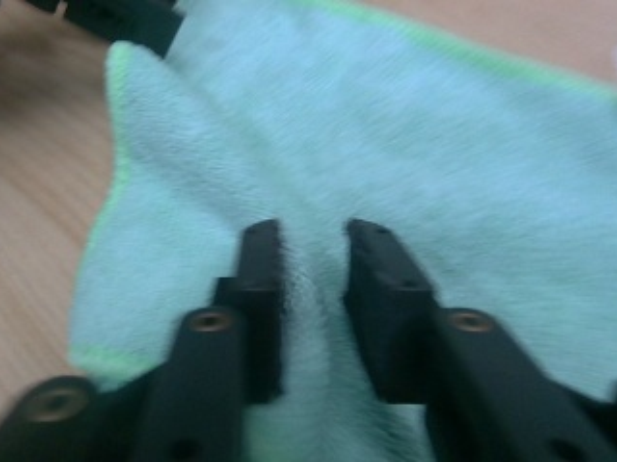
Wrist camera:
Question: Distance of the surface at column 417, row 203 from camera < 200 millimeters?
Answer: yep

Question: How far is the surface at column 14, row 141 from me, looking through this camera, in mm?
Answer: 172 millimeters

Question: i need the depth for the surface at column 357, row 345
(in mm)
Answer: 92 millimeters

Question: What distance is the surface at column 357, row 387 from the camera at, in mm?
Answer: 92 millimeters

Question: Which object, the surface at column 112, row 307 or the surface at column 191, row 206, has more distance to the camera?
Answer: the surface at column 191, row 206

